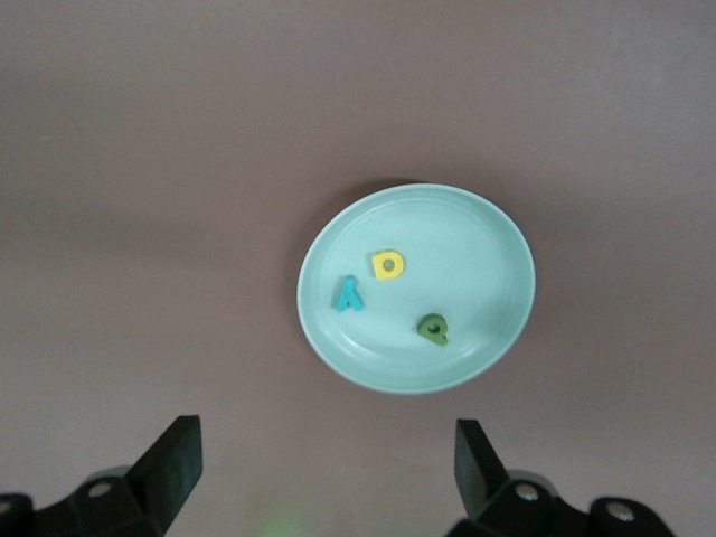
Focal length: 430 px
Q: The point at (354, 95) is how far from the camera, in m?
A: 0.316 m
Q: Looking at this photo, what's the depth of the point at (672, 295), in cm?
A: 39.5 cm
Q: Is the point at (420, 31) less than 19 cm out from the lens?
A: No
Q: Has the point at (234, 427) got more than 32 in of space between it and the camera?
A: No
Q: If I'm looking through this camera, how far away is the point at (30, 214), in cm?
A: 34.8 cm
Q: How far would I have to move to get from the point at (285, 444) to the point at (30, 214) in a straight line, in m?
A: 0.321 m
